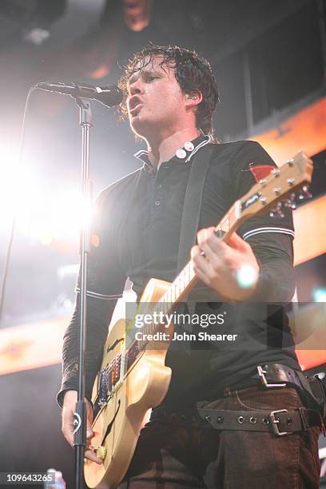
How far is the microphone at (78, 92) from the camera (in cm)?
187.8
